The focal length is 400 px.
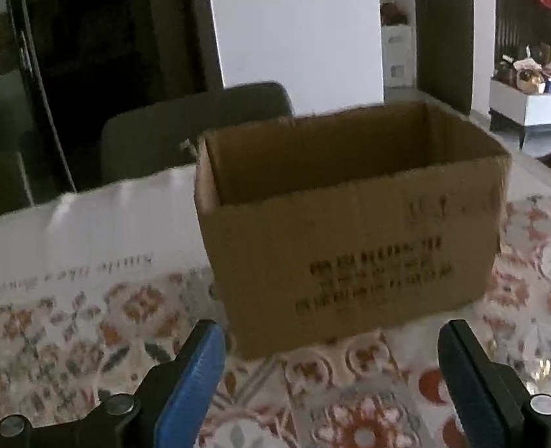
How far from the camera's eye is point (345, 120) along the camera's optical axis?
0.377m

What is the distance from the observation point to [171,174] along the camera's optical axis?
0.686 metres

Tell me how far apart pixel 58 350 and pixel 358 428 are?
314 millimetres

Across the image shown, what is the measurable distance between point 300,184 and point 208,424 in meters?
0.245

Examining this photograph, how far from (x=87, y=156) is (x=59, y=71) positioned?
0.400 m

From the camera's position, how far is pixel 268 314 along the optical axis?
1.000ft

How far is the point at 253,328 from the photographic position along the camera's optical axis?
1.023ft

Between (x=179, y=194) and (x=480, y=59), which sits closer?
(x=179, y=194)

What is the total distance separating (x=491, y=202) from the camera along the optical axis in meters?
0.273

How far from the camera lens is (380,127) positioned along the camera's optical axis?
384mm

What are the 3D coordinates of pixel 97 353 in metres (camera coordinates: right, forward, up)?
(-0.183, 0.363, -0.128)

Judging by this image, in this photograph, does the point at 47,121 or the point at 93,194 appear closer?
the point at 93,194

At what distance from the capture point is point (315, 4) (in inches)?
49.29

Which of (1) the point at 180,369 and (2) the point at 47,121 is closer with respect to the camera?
(1) the point at 180,369

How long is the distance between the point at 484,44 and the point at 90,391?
2.829 m

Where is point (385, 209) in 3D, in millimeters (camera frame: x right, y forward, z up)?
(74, 265, 10)

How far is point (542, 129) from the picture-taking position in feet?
6.710
